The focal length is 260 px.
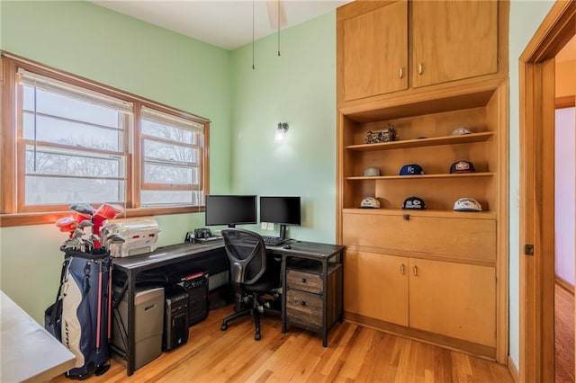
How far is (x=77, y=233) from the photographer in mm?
1866

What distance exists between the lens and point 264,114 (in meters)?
3.24

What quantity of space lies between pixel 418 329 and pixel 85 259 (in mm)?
2733

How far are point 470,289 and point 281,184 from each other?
2.07 metres

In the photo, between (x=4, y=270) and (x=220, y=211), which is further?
(x=220, y=211)

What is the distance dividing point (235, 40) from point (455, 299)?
144 inches

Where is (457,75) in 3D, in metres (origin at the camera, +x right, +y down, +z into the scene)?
(1.40, -0.96, 2.11)

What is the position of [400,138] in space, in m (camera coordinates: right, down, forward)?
(1.17, -0.55, 2.64)

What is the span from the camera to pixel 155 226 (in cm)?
231

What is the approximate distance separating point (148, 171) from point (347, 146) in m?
2.13

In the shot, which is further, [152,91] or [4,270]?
[152,91]

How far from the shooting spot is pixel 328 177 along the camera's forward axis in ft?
9.12

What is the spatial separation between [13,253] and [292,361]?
220 centimetres

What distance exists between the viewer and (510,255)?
190 centimetres

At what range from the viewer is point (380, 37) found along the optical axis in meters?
2.44

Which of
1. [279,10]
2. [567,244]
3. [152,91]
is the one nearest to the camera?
[279,10]

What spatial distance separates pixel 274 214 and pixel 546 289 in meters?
2.24

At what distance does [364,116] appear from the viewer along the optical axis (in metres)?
2.67

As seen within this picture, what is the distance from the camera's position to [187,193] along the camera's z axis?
311 centimetres

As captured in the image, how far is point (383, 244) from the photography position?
2.42 metres

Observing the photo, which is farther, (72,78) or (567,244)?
(567,244)

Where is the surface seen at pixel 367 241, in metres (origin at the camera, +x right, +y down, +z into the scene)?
(0.78, 0.49, 2.50)

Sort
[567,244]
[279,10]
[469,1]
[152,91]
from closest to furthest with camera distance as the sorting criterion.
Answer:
[279,10] → [469,1] → [152,91] → [567,244]
